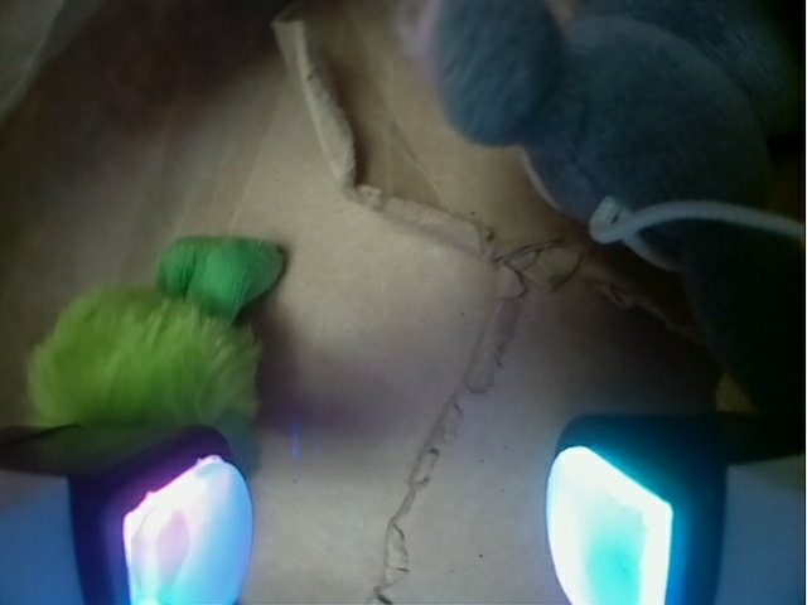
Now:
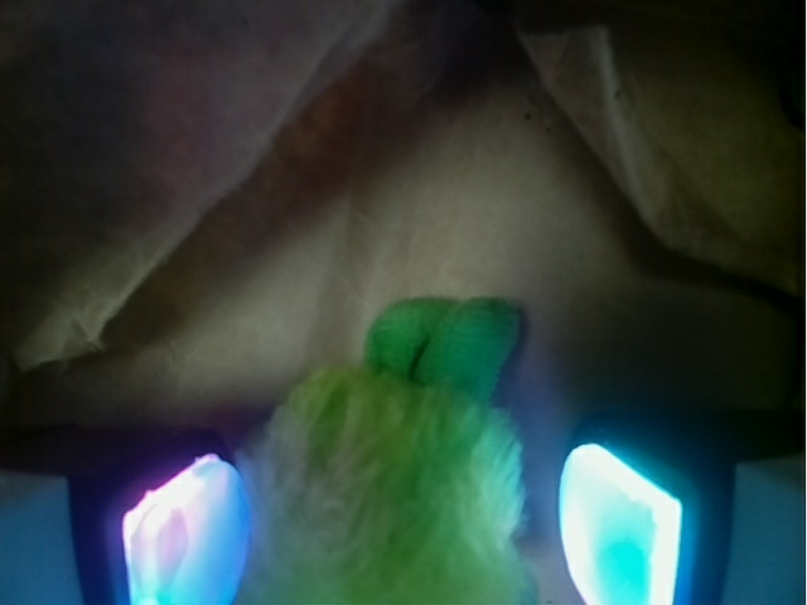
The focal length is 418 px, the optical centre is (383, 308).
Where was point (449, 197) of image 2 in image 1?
[248, 154]
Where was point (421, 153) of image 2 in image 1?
[230, 114]
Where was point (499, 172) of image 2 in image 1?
[289, 136]
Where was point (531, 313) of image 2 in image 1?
[299, 255]
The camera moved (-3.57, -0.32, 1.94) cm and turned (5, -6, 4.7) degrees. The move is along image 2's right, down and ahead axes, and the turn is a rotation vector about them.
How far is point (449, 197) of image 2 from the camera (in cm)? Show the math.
Match in image 1: (248, 154)
Lens distortion: small
With the camera's turn undone = (248, 154) rotated by (-5, 6, -4.7) degrees = (288, 207)
Shift in x = 288 − 449 = -161 px
Pixels from centre = 288 − 383 = -95 px
Depth = (focal length × move right − pixels from centre × move ahead) ÷ shift = (418 × (-3.57) − (-95) × 1.94) ÷ (-161) = (-1492.26 − (-184.3)) ÷ (-161) = -1307.96 ÷ (-161) = 8.1 cm
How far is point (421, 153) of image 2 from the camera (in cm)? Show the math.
Match in image 1: (230, 114)
Lens distortion: small
With the camera's turn undone = (230, 114) rotated by (-5, 6, -4.7) degrees = (269, 173)
Shift in x = 269 − 421 = -152 px
Pixels from centre = 269 − 383 = -114 px
Depth = (focal length × move right − pixels from centre × move ahead) ÷ shift = (418 × (-3.57) − (-114) × 1.94) ÷ (-152) = (-1492.26 − (-221.16)) ÷ (-152) = -1271.1 ÷ (-152) = 8.4 cm
